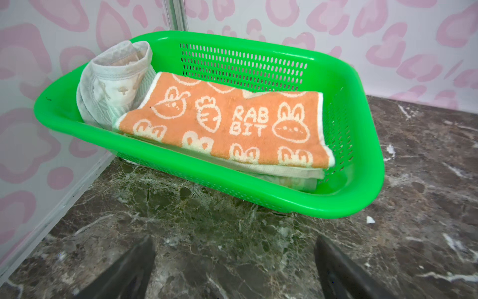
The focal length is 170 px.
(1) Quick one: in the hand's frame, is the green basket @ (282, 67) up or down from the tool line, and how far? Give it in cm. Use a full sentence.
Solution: Looking through the wrist camera, the vertical separation between the gripper's forward line and the green basket is 7.5 cm up.
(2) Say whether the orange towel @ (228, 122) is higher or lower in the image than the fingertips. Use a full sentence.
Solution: In the image, the orange towel @ (228, 122) appears higher than the fingertips.
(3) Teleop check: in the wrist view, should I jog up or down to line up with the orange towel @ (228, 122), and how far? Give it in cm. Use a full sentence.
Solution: On the wrist cam picture, the orange towel is away from where the fingers aim, vertically, by 1.0 cm up.
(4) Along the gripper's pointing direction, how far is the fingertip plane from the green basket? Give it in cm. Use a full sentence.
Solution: Along where the gripper points, the separation between its tips and the green basket is 26.3 cm.
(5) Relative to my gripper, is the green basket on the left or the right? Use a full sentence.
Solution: To bring the tool in line with the green basket, nudge it right.
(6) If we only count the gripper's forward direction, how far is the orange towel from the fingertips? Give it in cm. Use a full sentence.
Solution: Only counting the approach direction, the orange towel is forward of the fingertip plane by 17.3 cm.
